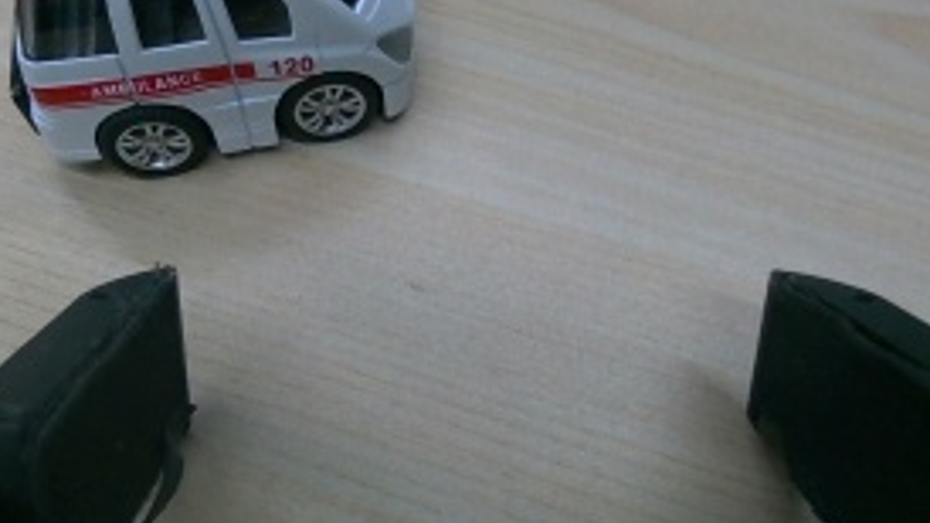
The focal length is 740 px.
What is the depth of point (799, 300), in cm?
8.0
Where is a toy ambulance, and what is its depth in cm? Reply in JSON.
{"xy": [215, 32], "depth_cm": 10.4}
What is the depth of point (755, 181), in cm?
12.2
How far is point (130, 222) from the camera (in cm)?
11.9
